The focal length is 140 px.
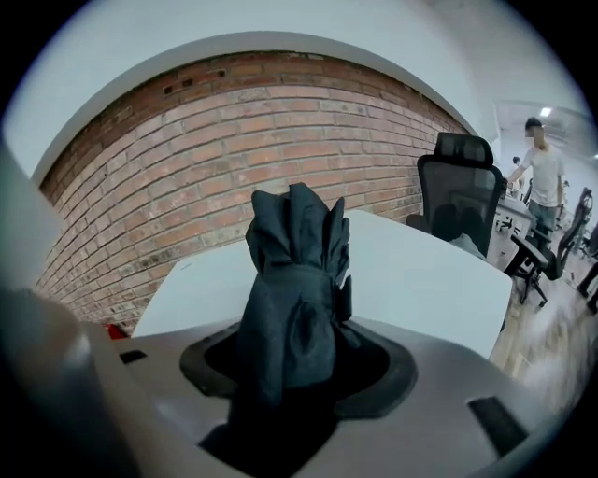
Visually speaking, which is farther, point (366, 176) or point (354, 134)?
point (366, 176)

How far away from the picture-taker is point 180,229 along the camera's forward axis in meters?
0.42

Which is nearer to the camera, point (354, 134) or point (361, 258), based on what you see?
point (361, 258)

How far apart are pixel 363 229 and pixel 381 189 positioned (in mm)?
368

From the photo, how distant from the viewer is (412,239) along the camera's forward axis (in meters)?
0.33

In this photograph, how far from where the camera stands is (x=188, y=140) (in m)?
0.32

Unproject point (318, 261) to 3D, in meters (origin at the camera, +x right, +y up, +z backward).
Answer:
(0.012, -0.012, -0.088)

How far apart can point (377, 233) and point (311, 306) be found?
389mm

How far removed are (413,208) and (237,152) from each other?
1.02 metres

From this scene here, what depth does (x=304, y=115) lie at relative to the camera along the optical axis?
1.325 ft

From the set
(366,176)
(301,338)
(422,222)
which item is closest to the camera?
(301,338)

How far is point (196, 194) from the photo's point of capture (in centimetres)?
40.2

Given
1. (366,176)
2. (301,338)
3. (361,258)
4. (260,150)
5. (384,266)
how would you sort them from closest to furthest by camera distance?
(301,338)
(384,266)
(361,258)
(260,150)
(366,176)

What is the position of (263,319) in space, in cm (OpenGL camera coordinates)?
(-1.8, -3.9, -6.5)

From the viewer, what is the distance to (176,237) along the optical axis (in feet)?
1.40

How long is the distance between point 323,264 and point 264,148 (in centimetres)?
48.4

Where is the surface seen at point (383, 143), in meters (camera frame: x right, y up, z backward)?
(0.400, 0.475, -0.533)

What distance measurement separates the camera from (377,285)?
233mm

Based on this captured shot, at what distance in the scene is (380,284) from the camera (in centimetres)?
23.3

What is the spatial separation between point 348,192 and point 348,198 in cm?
2.5

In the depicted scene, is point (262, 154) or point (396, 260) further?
point (262, 154)

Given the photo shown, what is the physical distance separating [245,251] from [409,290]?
0.43 metres

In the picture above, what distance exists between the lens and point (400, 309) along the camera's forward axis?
180 millimetres
